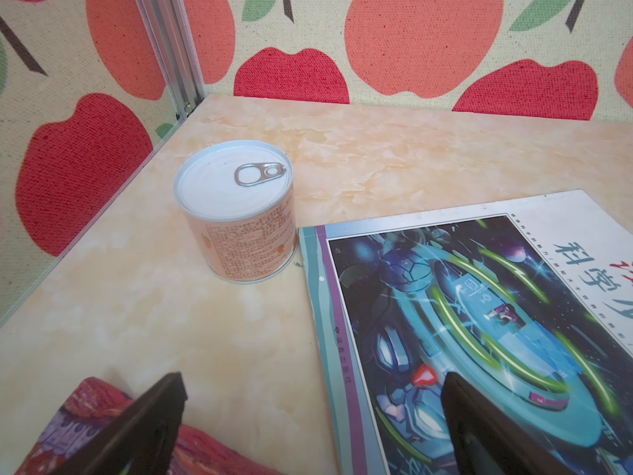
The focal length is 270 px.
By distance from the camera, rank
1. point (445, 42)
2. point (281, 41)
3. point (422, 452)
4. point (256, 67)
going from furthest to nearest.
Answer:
point (256, 67) > point (281, 41) > point (445, 42) > point (422, 452)

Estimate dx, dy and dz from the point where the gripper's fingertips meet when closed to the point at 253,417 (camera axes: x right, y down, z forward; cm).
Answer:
(-3.2, 3.9, 4.4)

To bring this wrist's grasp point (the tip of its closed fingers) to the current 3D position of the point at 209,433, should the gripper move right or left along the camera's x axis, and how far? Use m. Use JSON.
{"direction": "left", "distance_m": 0.053}

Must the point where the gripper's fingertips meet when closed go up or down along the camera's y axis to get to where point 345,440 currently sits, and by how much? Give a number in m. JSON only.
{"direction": "down", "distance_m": 0.044}

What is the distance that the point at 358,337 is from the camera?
16.2 centimetres

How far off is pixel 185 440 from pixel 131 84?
0.383 meters

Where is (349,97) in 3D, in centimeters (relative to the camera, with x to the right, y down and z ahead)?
(5.0, -19.9, 40.1)

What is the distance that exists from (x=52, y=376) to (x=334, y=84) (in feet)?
1.360

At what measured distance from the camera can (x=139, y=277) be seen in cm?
19.3

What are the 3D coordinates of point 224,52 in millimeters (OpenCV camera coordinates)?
(-134, -254, 381)

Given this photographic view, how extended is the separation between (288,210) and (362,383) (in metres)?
0.104

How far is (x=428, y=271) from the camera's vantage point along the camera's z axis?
0.191 m

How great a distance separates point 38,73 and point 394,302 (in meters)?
0.365

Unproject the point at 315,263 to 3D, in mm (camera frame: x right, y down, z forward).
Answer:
(-1, 17, 195)

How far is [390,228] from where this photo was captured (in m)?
0.216

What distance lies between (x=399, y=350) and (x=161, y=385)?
124mm

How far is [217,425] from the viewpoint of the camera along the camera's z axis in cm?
13.7

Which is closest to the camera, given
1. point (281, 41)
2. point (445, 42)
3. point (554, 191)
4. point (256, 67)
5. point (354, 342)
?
point (354, 342)

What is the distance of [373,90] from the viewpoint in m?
0.388

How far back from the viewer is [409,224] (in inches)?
8.60

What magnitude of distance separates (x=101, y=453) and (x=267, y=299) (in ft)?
0.403

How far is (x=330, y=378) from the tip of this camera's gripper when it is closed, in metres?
0.059

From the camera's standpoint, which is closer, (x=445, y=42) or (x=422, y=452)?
(x=422, y=452)

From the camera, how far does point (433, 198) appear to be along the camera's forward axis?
0.807 ft

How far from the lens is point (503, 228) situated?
21.7cm

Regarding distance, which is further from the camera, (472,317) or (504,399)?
(472,317)

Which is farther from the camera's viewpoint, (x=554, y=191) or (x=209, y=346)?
(x=554, y=191)
